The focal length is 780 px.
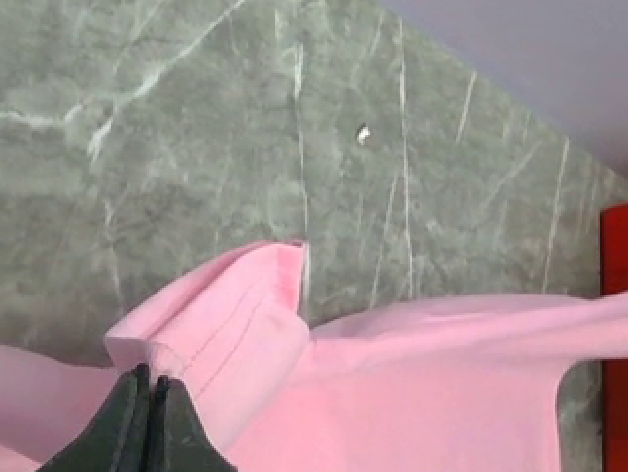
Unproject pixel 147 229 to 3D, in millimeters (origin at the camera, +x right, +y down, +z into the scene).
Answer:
(-75, -3, 346)

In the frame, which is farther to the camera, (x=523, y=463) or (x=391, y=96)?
(x=523, y=463)

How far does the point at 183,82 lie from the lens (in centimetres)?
37.5

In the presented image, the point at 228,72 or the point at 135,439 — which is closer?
the point at 135,439

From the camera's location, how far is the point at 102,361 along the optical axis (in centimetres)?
31.8

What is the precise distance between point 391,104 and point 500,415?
0.231 m

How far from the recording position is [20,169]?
0.301m

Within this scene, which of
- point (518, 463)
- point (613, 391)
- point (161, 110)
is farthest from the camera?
point (613, 391)

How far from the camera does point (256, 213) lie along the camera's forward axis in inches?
15.80

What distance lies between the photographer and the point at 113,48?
0.344 m

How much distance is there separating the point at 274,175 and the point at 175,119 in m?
0.069

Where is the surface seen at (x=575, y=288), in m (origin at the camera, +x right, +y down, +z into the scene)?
(0.213, 0.045, 0.681)

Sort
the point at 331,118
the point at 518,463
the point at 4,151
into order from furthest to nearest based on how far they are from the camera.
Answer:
the point at 518,463
the point at 331,118
the point at 4,151

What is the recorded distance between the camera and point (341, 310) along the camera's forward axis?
1.458ft

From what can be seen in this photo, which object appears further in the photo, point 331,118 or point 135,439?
point 331,118

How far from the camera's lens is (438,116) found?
1.795 ft

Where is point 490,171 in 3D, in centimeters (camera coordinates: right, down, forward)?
(12.5, -4.5, 59.3)

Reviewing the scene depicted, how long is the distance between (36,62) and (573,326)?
1.272 ft

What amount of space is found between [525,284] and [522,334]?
0.094 m

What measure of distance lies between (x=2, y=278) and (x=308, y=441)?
0.193 m

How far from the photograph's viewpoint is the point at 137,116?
350mm

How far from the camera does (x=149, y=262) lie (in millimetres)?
345
